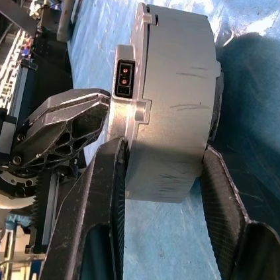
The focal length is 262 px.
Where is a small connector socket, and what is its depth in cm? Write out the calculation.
Position in the image: (125, 77)
Edge pixels: (123, 97), (125, 61)
Apparent span = √((125 - 123)² + (97 - 61)²) = 36 px
Actual span ≈ 1.4 cm
Distance from the camera = focal length · actual span / apparent span = 262 · 1.4 / 36 = 10.2 cm
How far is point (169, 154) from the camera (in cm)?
8.7
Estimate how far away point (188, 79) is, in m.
0.085
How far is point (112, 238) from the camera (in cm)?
6.1
